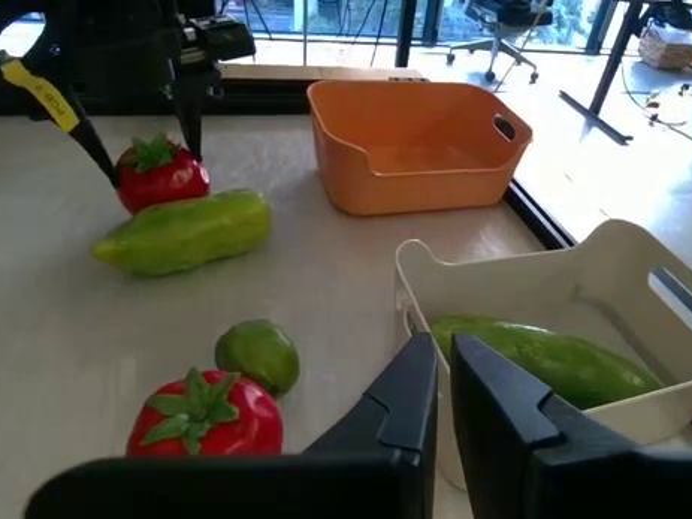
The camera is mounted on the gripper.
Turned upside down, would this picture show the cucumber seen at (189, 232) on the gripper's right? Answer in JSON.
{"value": "yes"}
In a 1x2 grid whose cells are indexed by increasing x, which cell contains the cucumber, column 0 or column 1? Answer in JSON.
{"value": "column 0"}
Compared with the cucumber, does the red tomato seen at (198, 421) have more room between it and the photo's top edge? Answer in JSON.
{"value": "yes"}
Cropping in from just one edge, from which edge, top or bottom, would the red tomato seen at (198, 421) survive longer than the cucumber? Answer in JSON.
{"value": "top"}
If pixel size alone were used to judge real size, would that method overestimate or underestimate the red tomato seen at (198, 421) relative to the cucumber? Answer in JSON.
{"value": "overestimate"}
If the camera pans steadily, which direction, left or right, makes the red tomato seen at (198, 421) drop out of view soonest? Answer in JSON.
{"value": "right"}
